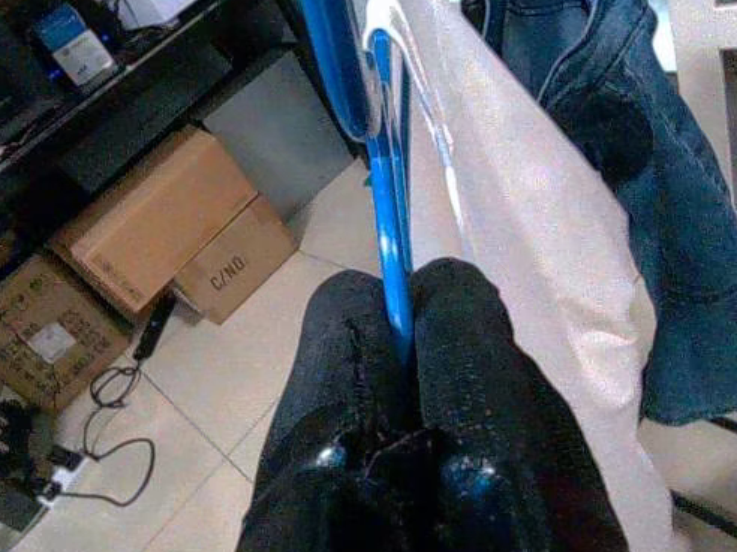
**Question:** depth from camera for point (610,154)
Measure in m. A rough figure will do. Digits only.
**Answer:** 0.44

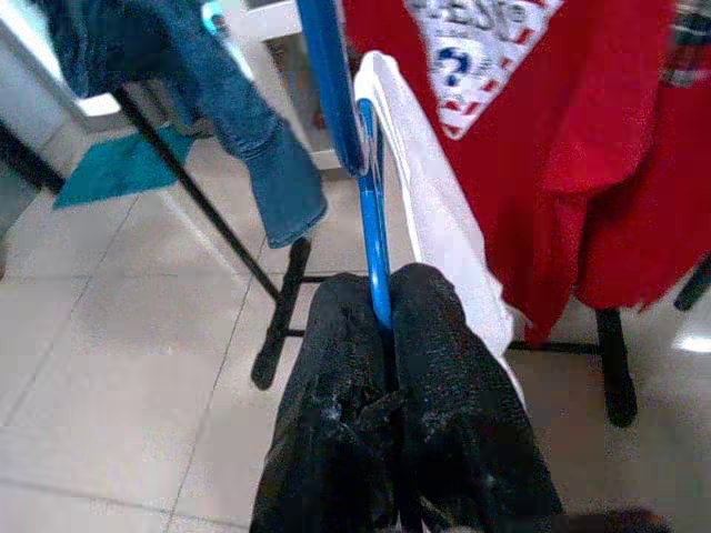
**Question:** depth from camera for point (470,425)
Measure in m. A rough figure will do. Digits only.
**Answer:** 0.06

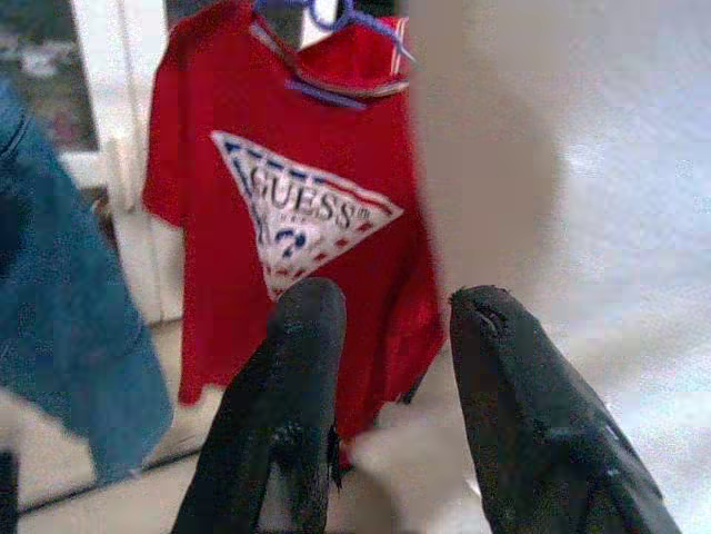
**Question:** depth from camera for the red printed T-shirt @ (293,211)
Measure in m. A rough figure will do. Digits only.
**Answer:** 0.57

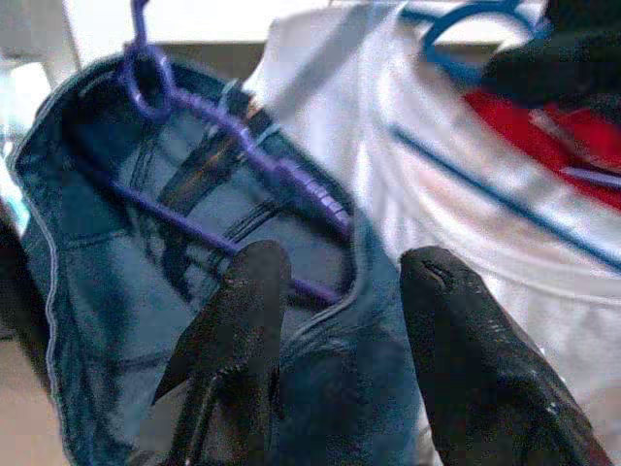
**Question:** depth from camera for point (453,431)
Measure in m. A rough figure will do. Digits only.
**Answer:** 0.07

